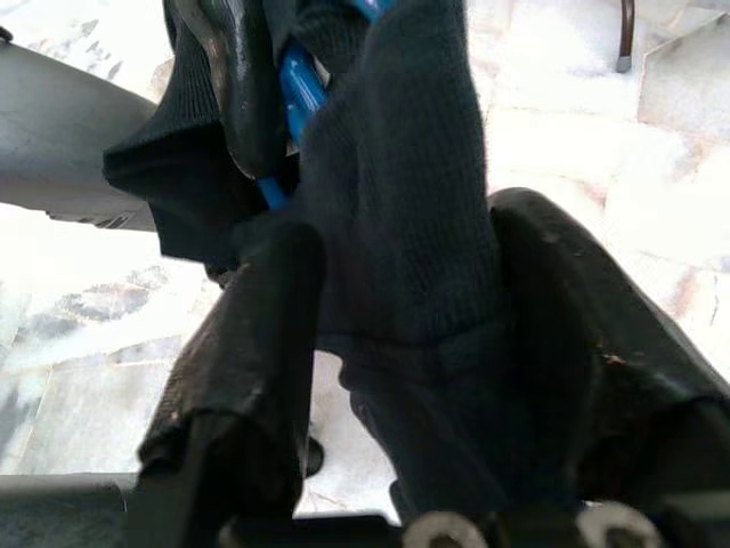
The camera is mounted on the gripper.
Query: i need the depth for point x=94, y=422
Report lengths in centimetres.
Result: 79.5 cm
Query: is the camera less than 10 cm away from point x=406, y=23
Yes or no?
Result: yes
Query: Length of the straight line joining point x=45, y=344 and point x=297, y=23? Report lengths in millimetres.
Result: 967 mm
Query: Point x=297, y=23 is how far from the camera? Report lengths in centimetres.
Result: 9.1 cm
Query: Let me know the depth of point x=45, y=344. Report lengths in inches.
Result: 33.1 in
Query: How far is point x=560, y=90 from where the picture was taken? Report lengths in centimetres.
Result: 92.2 cm
